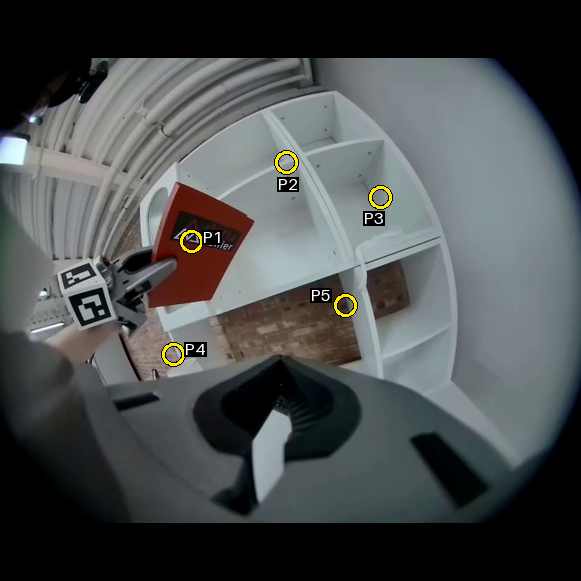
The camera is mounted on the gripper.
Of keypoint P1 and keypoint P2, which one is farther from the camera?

Keypoint P2.

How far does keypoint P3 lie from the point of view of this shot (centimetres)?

Approximately 39.8 cm.

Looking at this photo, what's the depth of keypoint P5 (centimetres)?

Approximately 59.6 cm.

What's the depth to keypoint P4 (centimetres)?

Approximately 91.6 cm.

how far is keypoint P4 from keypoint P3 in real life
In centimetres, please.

Approximately 167.2 cm.

